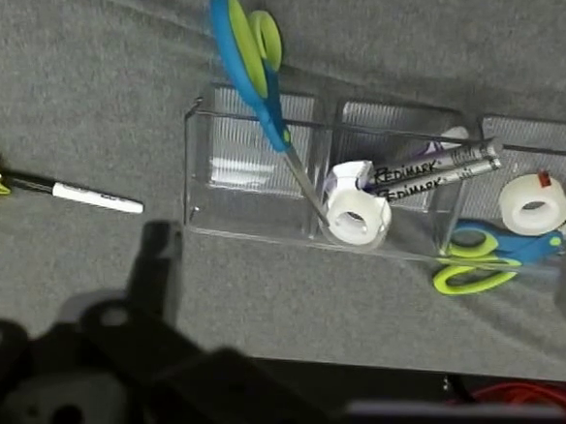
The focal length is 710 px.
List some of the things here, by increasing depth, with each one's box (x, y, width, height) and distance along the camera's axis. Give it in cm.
1. white tape roll: [327, 161, 65, 87]; 59.8 cm
2. black white marker: [3, 171, 140, 43]; 68.2 cm

